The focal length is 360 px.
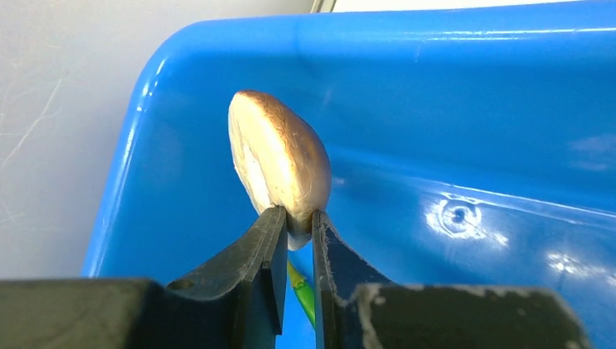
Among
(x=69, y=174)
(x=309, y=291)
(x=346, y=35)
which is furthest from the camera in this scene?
(x=309, y=291)

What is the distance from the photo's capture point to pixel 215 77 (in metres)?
0.18

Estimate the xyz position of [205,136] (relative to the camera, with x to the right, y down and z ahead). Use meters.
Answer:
(-0.060, -0.022, 0.210)

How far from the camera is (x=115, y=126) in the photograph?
0.720ft

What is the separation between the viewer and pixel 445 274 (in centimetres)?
21.0

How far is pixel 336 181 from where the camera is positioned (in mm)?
256

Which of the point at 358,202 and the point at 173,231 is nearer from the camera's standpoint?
the point at 173,231

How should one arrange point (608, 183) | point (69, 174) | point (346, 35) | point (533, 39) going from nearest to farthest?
point (533, 39) → point (346, 35) → point (608, 183) → point (69, 174)

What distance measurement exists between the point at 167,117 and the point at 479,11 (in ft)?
0.50

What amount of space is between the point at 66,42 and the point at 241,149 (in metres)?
0.12

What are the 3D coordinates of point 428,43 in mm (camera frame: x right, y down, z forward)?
(38, -41, 112)

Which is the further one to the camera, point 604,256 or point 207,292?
point 604,256

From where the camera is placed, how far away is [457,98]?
0.13 m

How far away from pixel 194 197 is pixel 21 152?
0.09 m

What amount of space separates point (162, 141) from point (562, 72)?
175 millimetres

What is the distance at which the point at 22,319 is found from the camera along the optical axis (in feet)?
0.10

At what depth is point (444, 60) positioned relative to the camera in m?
0.11

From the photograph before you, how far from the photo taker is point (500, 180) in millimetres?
200

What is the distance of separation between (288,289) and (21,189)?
0.17m

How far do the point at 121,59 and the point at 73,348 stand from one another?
0.22m

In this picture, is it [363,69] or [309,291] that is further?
[309,291]

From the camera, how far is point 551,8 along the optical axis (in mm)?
97

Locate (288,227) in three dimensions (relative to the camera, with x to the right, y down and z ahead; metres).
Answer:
(-0.007, 0.020, 0.138)
